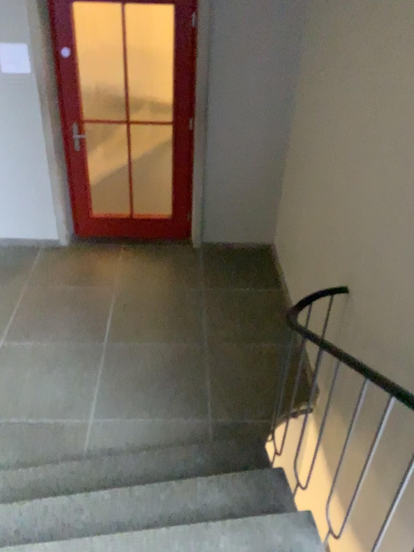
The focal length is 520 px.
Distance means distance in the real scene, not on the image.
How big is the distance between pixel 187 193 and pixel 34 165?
1.33 metres

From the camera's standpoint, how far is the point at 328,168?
3.16m

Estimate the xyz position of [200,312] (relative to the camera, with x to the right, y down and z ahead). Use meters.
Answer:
(-0.05, 0.28, 4.07)

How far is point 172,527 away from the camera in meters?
2.20

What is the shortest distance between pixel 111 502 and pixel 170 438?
2.21 ft

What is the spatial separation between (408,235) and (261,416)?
1599 millimetres

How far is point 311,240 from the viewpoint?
3538 mm

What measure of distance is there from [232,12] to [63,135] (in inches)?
65.5

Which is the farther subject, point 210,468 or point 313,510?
point 210,468

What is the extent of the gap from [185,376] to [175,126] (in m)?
2.13

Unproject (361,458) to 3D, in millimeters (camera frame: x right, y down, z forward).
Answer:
(742, 878, 2523)

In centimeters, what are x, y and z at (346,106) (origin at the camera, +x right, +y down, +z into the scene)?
(76, -93, 284)

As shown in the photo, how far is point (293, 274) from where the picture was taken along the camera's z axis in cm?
402

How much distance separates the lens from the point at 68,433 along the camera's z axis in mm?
3058

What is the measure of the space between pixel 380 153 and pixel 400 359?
92cm

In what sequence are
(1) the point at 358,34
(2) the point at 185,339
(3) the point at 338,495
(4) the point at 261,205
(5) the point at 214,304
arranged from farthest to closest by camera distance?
(4) the point at 261,205 > (5) the point at 214,304 > (2) the point at 185,339 > (1) the point at 358,34 > (3) the point at 338,495

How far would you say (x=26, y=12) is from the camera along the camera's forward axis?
12.1ft

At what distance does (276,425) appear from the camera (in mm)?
2808

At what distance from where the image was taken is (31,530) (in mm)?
2263

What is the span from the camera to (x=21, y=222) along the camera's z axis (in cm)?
461

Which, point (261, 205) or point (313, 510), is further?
point (261, 205)

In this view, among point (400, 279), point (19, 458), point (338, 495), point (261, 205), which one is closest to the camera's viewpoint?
point (400, 279)

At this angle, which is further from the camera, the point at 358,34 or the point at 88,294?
the point at 88,294
